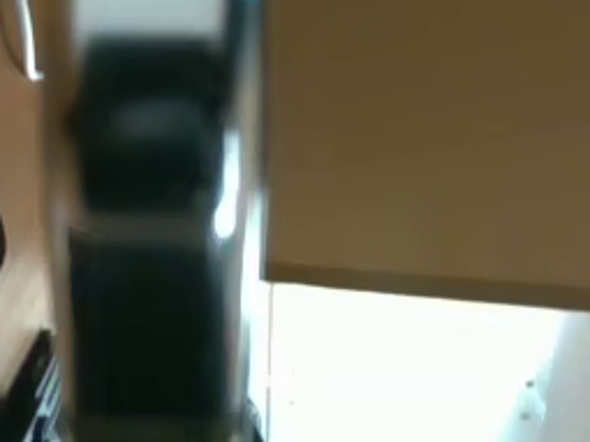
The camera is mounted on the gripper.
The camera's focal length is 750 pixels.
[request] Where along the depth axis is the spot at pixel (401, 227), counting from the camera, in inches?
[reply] 36.4 inches
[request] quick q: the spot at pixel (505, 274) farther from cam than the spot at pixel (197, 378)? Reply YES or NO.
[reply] YES
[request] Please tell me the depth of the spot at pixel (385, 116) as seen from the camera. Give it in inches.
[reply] 33.7 inches
